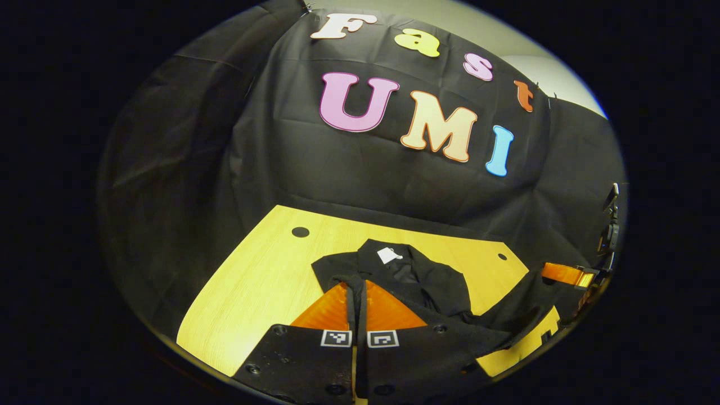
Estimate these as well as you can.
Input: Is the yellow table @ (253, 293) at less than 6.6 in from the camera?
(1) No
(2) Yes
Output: 1
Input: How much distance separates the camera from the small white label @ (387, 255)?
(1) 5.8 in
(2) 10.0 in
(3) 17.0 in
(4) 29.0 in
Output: 3
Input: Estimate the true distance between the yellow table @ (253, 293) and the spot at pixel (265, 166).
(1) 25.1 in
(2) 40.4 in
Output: 1
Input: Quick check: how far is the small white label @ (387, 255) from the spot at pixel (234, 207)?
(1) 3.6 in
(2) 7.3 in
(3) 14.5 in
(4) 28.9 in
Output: 4
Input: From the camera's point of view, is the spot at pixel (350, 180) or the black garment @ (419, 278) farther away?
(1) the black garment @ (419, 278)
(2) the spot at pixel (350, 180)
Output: 2
